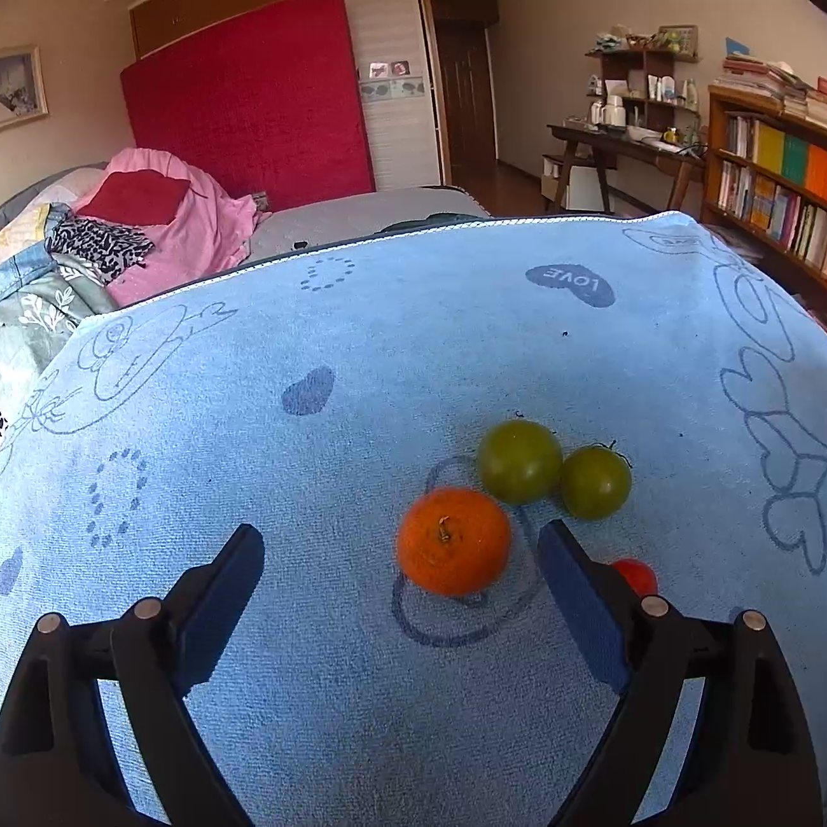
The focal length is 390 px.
Printed on a clear overhead transparency and flipped over, which side of the small red tomato located at (635, 572) would the orange located at (455, 535) show up on, right or left?
right
Someone behind the camera has a finger on the small red tomato located at (635, 572). Should I tell them to slide it left or right to reach the orange located at (455, 535)?
left
